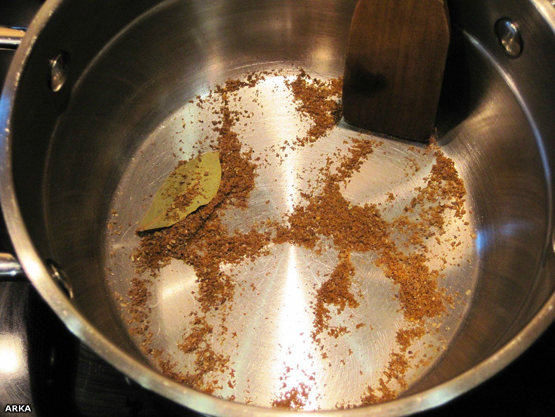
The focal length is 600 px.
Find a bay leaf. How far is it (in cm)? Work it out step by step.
Position in the image: (183, 192)
Edges: (138, 230), (219, 158)
Span in the image = √((219 − 138)² + (230 − 158)²) = 108 px
Real span ≈ 5.6 cm
Distance = focal length × real span / span in the image = 600 × 5.6 / 108 = 31.1 cm
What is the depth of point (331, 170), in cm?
31.5
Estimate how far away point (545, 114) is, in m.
0.27
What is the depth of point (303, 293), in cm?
29.2
